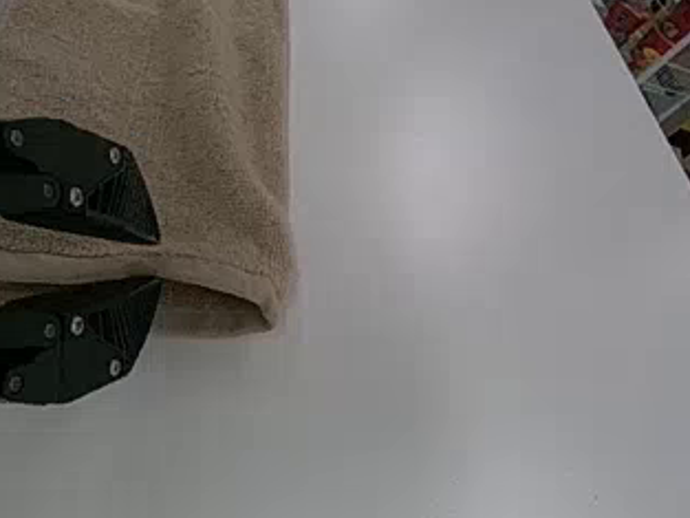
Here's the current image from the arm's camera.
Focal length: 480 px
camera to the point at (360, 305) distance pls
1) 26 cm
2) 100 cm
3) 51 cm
1

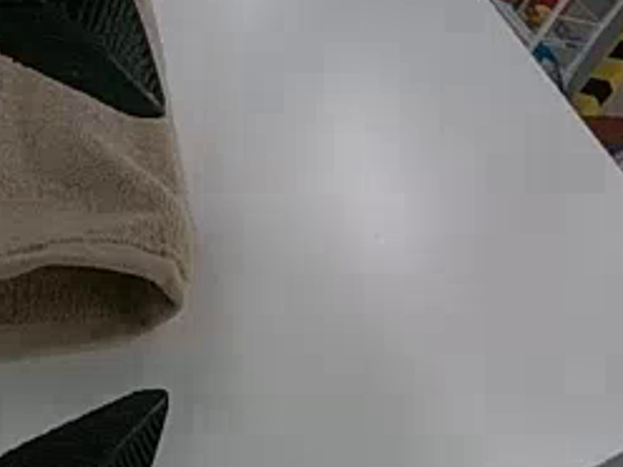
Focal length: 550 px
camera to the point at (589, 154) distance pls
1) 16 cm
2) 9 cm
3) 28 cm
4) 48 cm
4

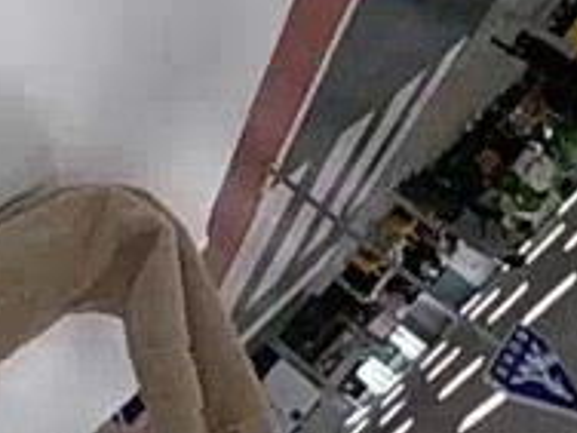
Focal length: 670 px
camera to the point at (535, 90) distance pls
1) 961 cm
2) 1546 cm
1

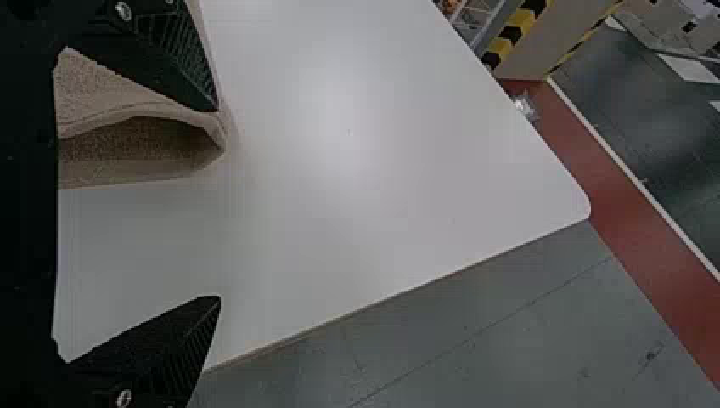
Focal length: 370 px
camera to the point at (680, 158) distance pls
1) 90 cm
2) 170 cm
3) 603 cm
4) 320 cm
4

